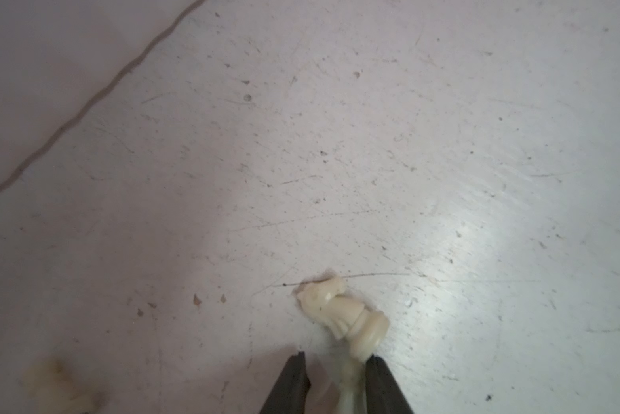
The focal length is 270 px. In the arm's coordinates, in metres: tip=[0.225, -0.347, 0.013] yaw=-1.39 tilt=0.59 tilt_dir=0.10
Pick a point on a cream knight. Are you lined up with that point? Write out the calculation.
Cream knight: at (341, 312)
Where the gripper would land: (333, 367)
Offset right in the image ≈ 0.003 m
Offset up in the image ≈ 0.020 m
Image right, in the arm's axes = (cos(yaw), sin(yaw)) = (cos(-1.39), sin(-1.39)) = (0.180, -0.984)
Image up, in the arm's axes = (-sin(yaw), cos(yaw)) = (0.984, 0.180)
Move = offset right * image right + offset up * image up = 0.003 * (0.180, -0.984) + 0.020 * (0.984, 0.180) = (0.020, 0.001) m
Goal = tip + move = (0.225, -0.347) + (0.020, 0.001) = (0.245, -0.346) m
Length of the move = sqrt(0.020^2 + 0.001^2) = 0.02002 m
Lined up (within 0.02 m)? 0.02002 >= 0.02, so no
